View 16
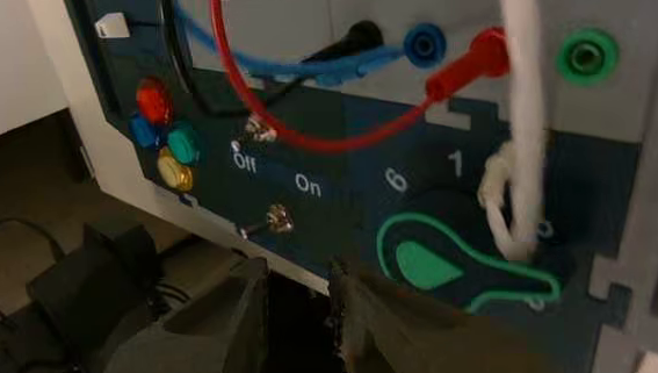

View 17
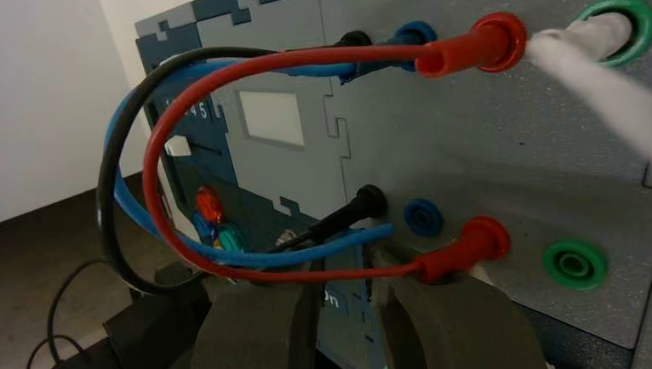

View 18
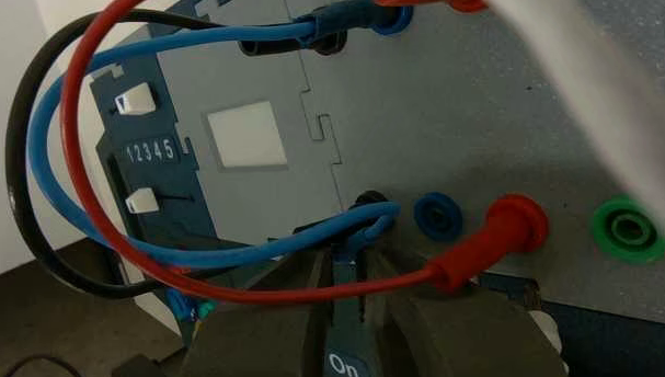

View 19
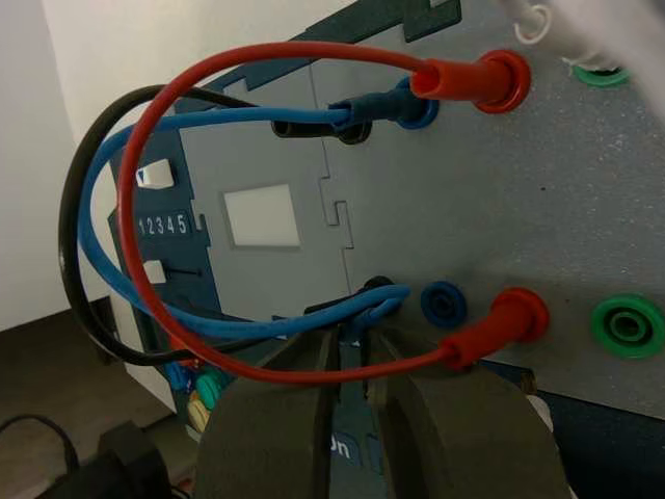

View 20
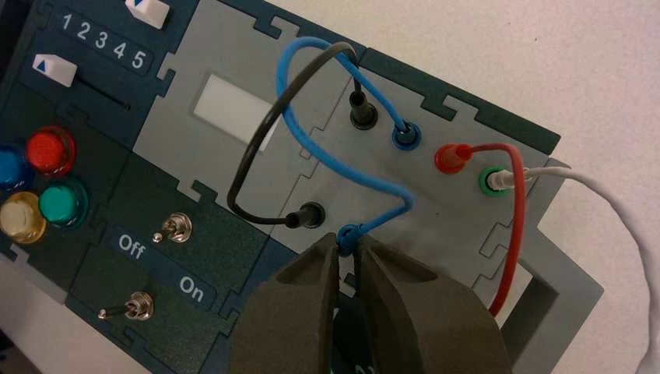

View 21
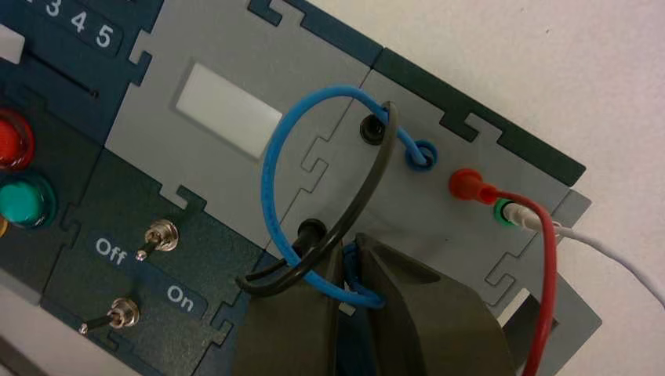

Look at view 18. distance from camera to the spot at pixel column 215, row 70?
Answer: ~18.5 cm.
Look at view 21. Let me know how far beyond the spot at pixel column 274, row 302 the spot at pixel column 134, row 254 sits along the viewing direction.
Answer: ~10.2 cm.
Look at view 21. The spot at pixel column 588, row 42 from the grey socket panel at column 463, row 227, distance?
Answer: ~14.2 cm.
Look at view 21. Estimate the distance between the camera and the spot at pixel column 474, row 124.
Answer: ~14.1 cm.
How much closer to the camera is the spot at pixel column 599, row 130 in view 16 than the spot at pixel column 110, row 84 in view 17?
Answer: 46.8 cm.
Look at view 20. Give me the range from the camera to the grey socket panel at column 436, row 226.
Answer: ~15.8 cm.
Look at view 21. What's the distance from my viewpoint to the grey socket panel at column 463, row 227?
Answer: ~14.9 cm.
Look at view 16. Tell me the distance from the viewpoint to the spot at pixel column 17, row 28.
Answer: ~60.5 cm.
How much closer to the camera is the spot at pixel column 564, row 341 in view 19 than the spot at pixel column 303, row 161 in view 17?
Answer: 6.0 cm.
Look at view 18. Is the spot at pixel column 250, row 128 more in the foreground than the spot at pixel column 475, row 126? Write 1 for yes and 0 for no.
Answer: 0
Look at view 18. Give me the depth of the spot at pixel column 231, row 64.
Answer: ~17.6 cm.
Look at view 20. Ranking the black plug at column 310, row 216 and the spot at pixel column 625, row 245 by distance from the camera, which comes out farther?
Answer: The spot at pixel column 625, row 245.
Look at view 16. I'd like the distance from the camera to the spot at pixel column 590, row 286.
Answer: ~15.8 cm.
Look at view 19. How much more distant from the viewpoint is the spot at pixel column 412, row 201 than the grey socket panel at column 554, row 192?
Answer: ~2.8 cm.
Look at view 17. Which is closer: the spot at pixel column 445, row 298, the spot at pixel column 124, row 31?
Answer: The spot at pixel column 445, row 298.
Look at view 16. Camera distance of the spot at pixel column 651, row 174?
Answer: ~13.5 cm.
